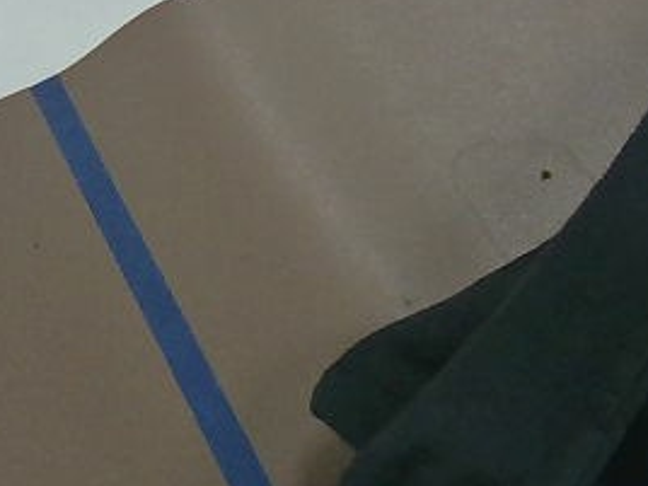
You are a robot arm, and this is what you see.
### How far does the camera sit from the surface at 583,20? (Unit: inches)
14.6 inches

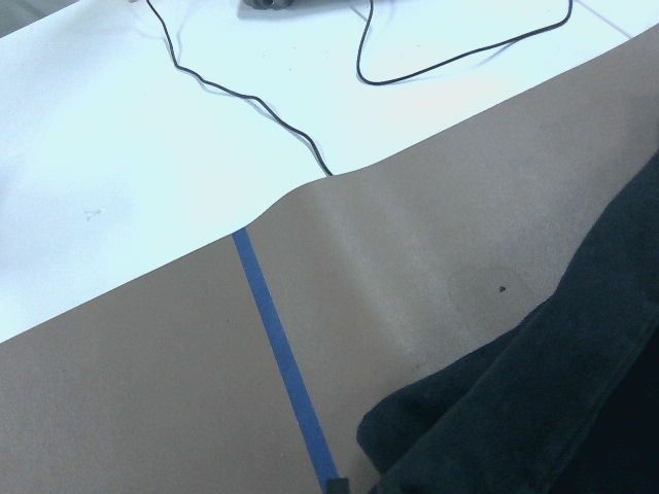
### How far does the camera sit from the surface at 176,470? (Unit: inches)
9.6 inches

